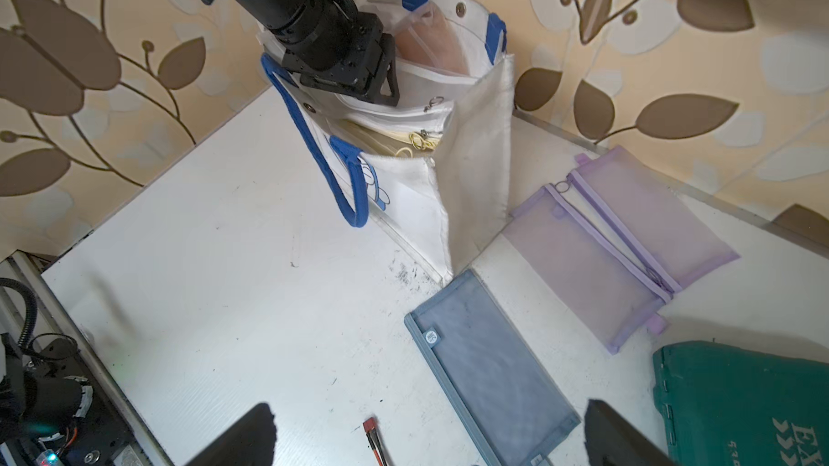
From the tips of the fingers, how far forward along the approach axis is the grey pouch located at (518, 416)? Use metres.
0.186 metres
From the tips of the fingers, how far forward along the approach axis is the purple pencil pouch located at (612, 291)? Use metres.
0.296 metres
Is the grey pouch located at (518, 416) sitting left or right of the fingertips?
right
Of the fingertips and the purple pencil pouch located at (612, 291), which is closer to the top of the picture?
the purple pencil pouch located at (612, 291)
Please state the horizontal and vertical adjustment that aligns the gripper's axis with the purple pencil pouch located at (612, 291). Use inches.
right 10.2 inches, down 6.1 inches
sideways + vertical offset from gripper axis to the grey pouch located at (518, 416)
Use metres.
right 0.113 metres, down 0.250 metres
